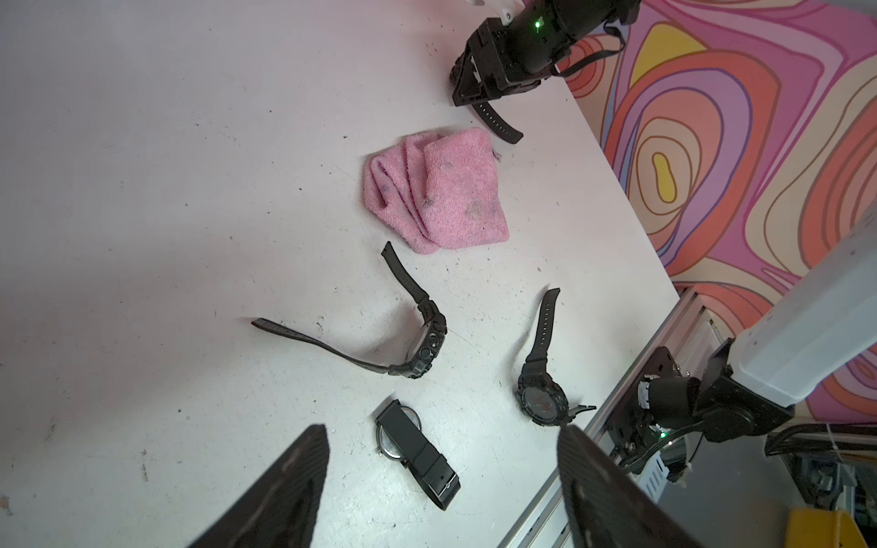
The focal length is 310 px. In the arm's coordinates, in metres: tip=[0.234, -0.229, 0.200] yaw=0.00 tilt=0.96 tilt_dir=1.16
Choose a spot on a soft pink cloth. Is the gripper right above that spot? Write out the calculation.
Soft pink cloth: pixel (430, 189)
Going straight down, the gripper lands at: (328, 418)
Error right in the image ≈ 0.066 m
Error up in the image ≈ 0.197 m
Image right, in the arm's axes = (cos(yaw), sin(yaw)) = (cos(0.00), sin(0.00)) = (1.000, 0.000)
Image up, in the arm's axes = (-sin(yaw), cos(yaw)) = (0.000, 1.000)
Move = error right × image right + error up × image up = 0.066 × (1.000, 0.000) + 0.197 × (0.000, 1.000) = (0.066, 0.197) m
Goal = tip + move = (0.234, -0.229) + (0.066, 0.197) = (0.300, -0.032) m
Length of the move = √(0.066² + 0.197²) = 0.208 m
Lined up (within 0.02 m)? 0.208 ≥ 0.02, so no
